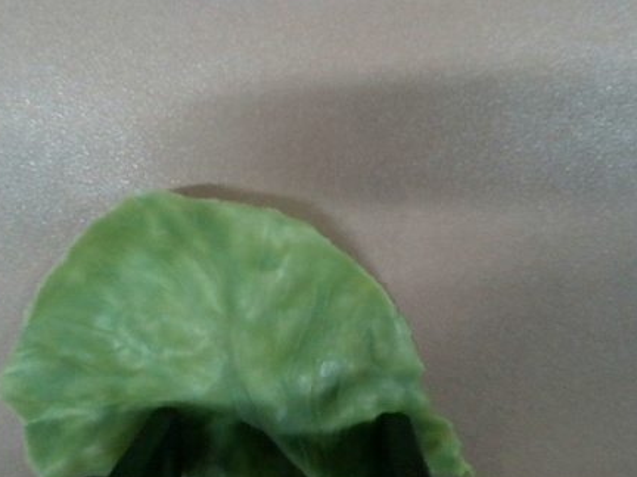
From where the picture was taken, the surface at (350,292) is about 136mm away.
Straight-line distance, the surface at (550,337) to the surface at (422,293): 37mm.
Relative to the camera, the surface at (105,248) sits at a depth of 135mm.
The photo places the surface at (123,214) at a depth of 133mm.
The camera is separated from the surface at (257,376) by 137mm.
